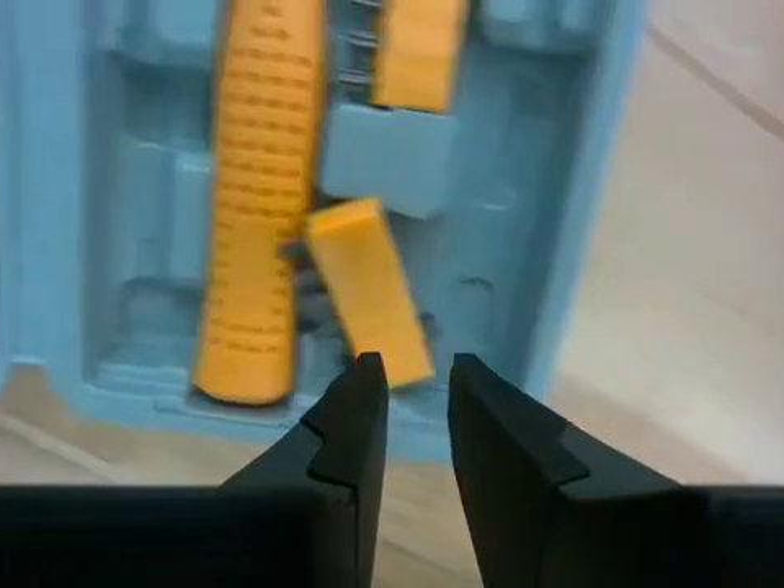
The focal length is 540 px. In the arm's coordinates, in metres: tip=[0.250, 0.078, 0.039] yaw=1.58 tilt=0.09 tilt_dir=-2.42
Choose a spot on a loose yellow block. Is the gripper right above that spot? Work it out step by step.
Loose yellow block: at (369, 293)
Where the gripper would land: (430, 336)
Error right in the picture ~ -0.015 m
Error up in the picture ~ 0.013 m
Picture right, in the arm's axes = (cos(yaw), sin(yaw)) = (cos(1.58), sin(1.58)) = (-0.009, 1.000)
Picture up, in the arm's axes = (-sin(yaw), cos(yaw)) = (-1.000, -0.009)
Move = error right * picture right + error up * picture up = -0.015 * (-0.009, 1.000) + 0.013 * (-1.000, -0.009) = (-0.013, -0.015) m
Goal = tip + move = (0.250, 0.078) + (-0.013, -0.015) = (0.237, 0.063) m
Distance to move = sqrt((-0.013)**2 + (-0.015)**2) = 0.01985 m
Lined up (within 0.02 m)? 0.01985 < 0.02, so yes
